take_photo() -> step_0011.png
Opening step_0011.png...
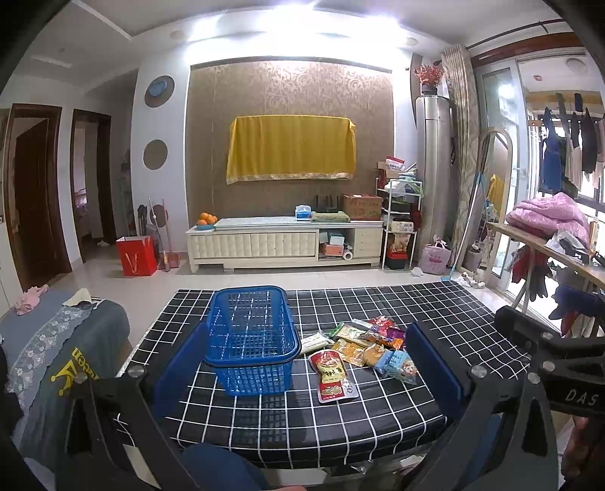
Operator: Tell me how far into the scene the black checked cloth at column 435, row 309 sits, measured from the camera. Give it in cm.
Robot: About 67.7 centimeters
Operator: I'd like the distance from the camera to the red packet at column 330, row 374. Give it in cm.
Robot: About 43.5 centimeters
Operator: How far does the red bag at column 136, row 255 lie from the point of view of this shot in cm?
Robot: About 171.5 centimeters
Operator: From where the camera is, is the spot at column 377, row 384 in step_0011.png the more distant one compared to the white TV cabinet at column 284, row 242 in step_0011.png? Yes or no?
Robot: No
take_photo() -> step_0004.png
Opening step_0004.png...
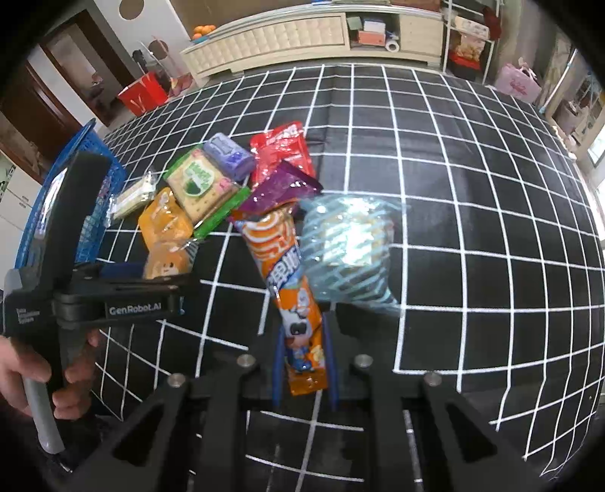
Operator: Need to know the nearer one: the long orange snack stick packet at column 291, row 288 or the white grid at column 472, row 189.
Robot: The long orange snack stick packet
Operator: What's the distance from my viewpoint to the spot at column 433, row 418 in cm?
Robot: About 4.8 centimeters
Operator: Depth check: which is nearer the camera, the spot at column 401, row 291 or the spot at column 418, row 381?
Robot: The spot at column 418, row 381
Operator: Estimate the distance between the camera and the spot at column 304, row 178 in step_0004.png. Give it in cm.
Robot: About 19.8 centimeters
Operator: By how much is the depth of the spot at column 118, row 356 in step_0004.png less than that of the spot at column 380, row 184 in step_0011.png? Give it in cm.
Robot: 192.7 centimeters
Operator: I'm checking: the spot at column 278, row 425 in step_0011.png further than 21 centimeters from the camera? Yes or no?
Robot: Yes
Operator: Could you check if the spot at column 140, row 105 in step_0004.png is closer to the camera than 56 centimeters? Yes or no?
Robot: No
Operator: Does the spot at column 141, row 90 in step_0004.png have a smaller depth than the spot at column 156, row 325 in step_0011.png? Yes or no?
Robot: No
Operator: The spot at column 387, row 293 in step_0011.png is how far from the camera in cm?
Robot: About 80.1 centimeters
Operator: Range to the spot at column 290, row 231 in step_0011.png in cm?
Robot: About 190.0 centimeters
